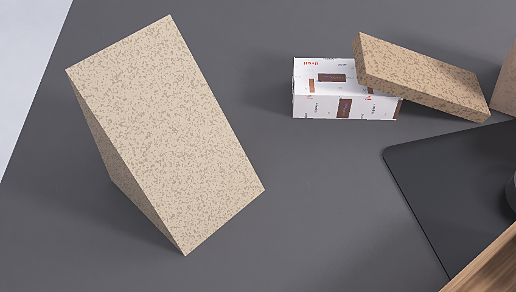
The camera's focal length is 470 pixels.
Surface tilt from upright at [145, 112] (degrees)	39
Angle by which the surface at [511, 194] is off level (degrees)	90
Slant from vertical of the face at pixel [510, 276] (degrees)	90
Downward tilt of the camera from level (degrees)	51
